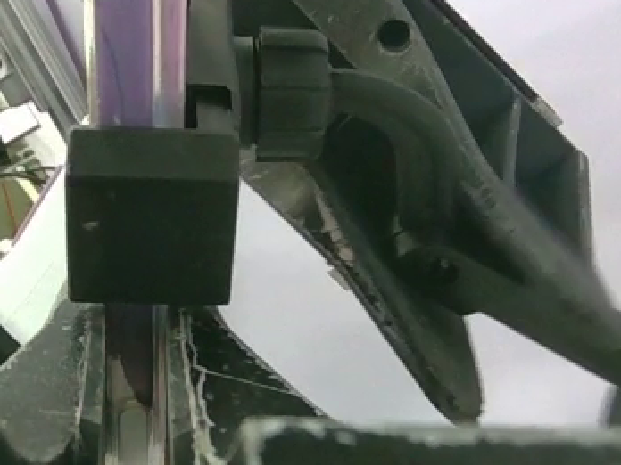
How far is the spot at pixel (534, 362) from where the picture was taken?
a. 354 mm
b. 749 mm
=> b
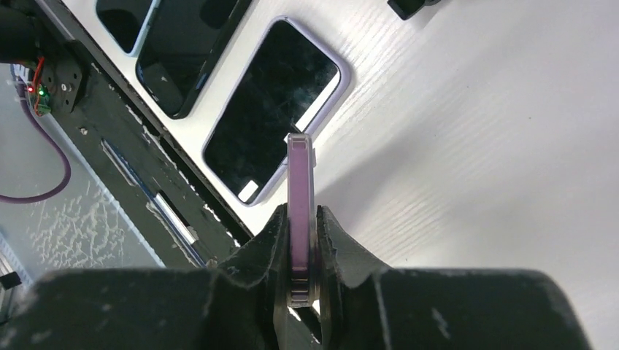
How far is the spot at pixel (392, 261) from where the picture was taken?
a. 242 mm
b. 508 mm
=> a
